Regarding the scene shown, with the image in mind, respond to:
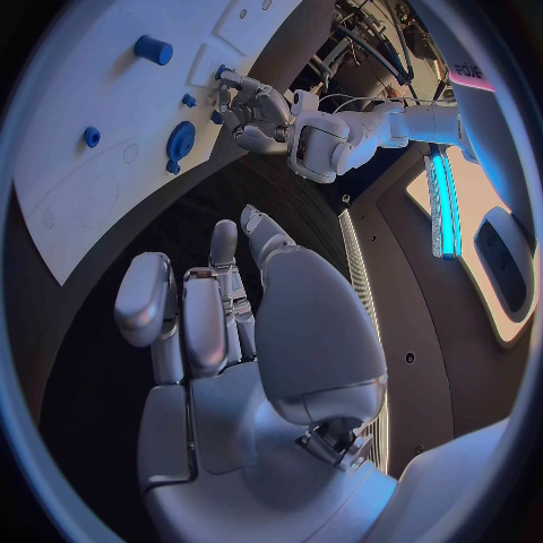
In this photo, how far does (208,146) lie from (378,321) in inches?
70.88

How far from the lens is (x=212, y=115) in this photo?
233 millimetres

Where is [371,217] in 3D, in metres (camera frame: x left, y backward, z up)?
(-1.699, -2.102, 0.704)

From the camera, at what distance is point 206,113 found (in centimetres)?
21.4

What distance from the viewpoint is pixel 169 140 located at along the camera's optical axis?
0.175m

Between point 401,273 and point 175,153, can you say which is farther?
point 401,273

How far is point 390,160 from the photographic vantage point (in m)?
2.028

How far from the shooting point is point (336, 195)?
10.131 feet

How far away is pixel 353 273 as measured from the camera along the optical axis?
194.2 centimetres

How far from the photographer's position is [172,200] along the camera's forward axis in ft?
1.113

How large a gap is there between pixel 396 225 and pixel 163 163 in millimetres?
2429

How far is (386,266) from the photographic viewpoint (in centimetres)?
153.6

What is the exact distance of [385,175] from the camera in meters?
2.180

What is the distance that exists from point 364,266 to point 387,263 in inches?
13.04

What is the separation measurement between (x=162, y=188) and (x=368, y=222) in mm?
2682

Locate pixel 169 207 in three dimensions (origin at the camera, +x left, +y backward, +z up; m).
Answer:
(0.254, -0.334, 0.132)

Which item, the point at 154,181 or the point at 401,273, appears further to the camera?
the point at 401,273

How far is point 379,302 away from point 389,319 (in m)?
0.220

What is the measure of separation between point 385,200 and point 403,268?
118.1 centimetres

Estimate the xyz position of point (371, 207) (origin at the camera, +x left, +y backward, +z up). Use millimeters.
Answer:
(-1787, -2185, 880)
